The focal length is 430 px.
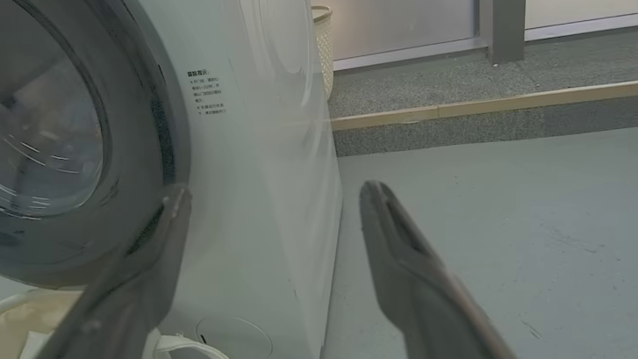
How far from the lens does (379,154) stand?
1.223 meters

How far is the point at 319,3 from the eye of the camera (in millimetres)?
1311

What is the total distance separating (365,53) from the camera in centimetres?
140.4

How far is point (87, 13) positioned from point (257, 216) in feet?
0.923

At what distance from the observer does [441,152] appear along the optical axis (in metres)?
1.183

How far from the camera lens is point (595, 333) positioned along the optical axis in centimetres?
68.6

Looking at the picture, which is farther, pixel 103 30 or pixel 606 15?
pixel 606 15

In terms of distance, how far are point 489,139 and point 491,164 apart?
10.4cm

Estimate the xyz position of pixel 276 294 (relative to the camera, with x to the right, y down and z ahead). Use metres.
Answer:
(-0.058, 0.149, 0.577)

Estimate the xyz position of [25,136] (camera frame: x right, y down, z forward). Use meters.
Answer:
(-0.412, -0.058, 0.558)

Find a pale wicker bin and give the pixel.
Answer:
(325, 48)

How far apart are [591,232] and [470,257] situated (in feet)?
0.754

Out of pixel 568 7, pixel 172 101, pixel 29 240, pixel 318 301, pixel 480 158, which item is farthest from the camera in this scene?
pixel 568 7

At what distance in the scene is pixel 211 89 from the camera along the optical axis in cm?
42.7

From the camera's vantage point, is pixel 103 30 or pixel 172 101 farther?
pixel 172 101

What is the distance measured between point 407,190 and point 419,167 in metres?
0.110

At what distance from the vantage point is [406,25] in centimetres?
134.6

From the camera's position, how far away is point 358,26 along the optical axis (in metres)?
1.357
